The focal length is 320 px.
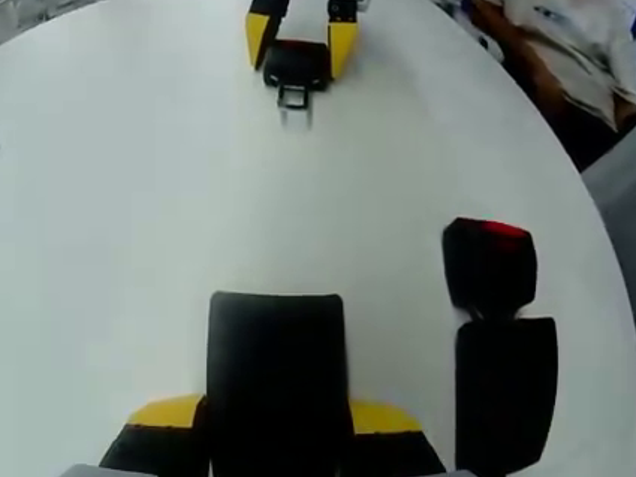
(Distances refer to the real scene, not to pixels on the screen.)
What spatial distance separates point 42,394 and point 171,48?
32.3 centimetres

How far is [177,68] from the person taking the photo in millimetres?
239

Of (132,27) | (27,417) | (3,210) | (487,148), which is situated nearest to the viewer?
(27,417)

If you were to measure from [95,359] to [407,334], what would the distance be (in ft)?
0.516

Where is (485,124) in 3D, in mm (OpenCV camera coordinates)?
(157, -103, 249)

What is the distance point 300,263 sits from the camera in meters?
0.160

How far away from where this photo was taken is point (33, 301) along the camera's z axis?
12.5 centimetres

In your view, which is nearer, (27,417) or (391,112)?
(27,417)

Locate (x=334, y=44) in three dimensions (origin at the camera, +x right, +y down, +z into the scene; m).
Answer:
(0.018, -0.151, 0.214)

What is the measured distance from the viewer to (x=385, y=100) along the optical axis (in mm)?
240

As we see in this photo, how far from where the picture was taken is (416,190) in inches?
7.67

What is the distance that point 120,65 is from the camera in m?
0.241

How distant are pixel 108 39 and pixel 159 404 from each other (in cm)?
41.9

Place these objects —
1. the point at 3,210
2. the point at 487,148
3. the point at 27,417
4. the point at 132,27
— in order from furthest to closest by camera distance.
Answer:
1. the point at 132,27
2. the point at 487,148
3. the point at 3,210
4. the point at 27,417

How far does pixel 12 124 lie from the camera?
0.192 m

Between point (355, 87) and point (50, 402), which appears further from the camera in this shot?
point (355, 87)

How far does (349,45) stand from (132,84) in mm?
190

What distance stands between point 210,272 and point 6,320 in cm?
13.7

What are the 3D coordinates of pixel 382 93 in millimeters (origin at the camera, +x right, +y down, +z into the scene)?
(58, -122, 245)

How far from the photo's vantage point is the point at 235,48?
0.861ft

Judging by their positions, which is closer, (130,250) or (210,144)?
(130,250)

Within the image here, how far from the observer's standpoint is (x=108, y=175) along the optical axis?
6.79 inches

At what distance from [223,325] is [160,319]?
2.01 inches
